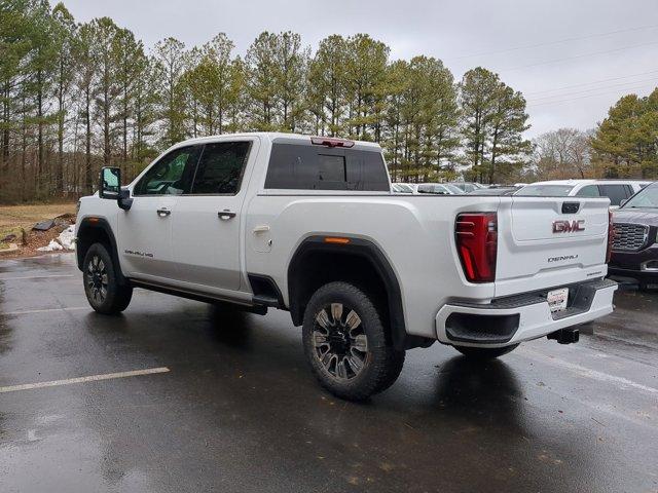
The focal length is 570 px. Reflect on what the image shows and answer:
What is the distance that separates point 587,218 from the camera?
4129 millimetres

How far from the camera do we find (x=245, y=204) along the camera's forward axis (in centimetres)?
477

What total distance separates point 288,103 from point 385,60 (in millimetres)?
8949

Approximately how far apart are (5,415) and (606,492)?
3747 millimetres

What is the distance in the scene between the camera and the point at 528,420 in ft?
12.7

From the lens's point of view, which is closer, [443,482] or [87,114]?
[443,482]

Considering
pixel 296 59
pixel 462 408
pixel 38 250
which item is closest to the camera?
pixel 462 408

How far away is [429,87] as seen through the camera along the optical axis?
4800 centimetres

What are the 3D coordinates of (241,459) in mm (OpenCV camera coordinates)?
(-504, 1222, 3238)

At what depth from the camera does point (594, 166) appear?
185 feet

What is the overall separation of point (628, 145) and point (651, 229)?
5003cm

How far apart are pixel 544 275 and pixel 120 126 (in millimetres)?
44594

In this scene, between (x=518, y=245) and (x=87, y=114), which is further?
(x=87, y=114)

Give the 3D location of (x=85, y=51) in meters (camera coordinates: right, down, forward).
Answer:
(-17.40, -13.94, 40.44)

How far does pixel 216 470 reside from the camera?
311cm

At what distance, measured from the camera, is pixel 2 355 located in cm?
518

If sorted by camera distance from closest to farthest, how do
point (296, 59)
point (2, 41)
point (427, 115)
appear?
point (2, 41)
point (296, 59)
point (427, 115)

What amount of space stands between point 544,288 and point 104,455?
293cm

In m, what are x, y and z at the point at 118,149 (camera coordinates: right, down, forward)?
(-16.69, -7.71, 44.88)

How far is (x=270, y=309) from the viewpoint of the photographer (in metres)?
7.35

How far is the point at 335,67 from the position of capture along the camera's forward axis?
41.7m

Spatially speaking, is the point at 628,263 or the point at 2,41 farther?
the point at 2,41

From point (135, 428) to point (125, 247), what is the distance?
295cm
